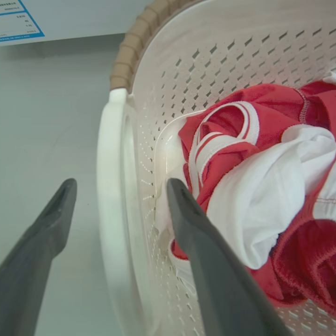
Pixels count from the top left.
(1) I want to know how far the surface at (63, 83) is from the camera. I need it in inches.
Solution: The camera is 10in from the surface at (63, 83).
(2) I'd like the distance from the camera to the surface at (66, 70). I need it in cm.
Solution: Estimated at 27cm.
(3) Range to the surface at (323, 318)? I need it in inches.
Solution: Close to 7in.
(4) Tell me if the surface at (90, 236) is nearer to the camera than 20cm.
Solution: no
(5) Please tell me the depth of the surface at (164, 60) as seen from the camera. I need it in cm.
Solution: The camera is 16cm from the surface at (164, 60).
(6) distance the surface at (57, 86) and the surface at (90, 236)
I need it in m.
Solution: Straight line: 0.19m.
